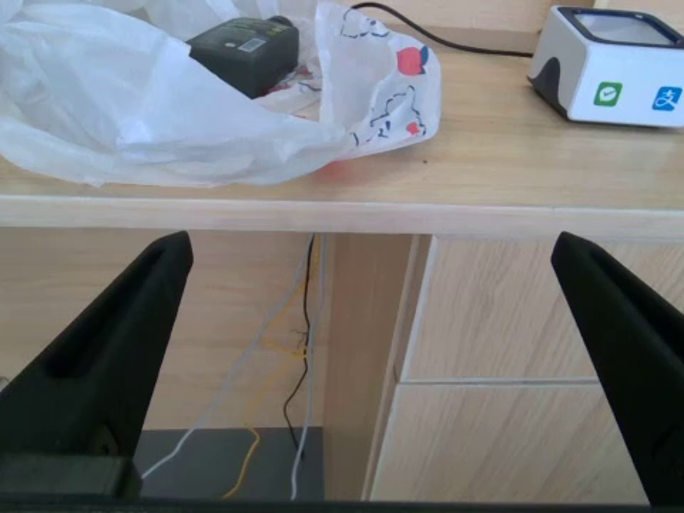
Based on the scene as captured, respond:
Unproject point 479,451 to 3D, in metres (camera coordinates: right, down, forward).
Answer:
(0.130, 0.185, 0.434)

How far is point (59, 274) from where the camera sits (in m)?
0.797

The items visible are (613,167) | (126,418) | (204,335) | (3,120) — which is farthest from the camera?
(204,335)

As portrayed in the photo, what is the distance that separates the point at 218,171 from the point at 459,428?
0.313 metres

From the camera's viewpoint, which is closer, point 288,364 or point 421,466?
point 421,466

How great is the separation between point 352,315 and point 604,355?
0.464 metres

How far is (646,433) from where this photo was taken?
89 millimetres

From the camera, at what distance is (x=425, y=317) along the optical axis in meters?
0.319

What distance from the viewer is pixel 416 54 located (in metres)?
0.321

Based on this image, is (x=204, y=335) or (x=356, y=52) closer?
(x=356, y=52)

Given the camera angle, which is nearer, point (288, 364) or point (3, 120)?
point (3, 120)

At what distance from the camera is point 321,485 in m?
0.986

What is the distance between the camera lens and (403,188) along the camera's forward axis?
0.266m

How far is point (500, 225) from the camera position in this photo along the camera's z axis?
0.884ft

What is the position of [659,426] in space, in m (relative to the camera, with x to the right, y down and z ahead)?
(0.060, 0.032, 0.086)

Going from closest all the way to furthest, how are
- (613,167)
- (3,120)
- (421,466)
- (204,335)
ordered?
(3,120), (613,167), (421,466), (204,335)

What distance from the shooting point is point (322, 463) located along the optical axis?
100.4 cm

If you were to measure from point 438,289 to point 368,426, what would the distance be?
205 mm

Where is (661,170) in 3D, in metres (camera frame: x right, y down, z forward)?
(0.212, -0.057, 0.305)

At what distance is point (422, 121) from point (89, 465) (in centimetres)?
27.6

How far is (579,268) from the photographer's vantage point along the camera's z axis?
12.0 centimetres

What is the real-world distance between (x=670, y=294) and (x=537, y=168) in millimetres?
131
